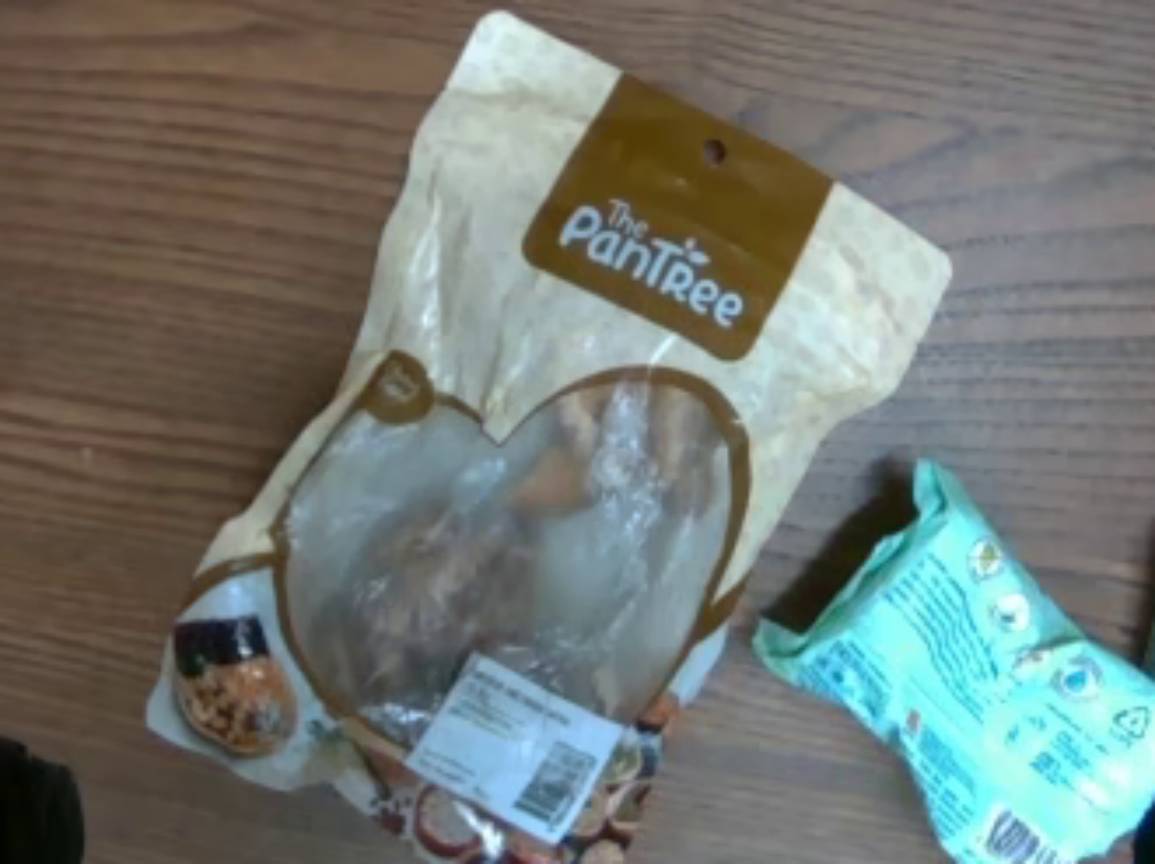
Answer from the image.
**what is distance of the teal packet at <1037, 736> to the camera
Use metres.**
roughly 0.313 m

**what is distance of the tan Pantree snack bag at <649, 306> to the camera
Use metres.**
roughly 0.305 m

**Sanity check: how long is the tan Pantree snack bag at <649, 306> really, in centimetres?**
roughly 21.7 cm

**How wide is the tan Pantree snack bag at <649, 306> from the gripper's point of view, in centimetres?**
roughly 12.9 cm

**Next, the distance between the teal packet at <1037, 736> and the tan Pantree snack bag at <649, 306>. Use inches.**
roughly 6.3 in

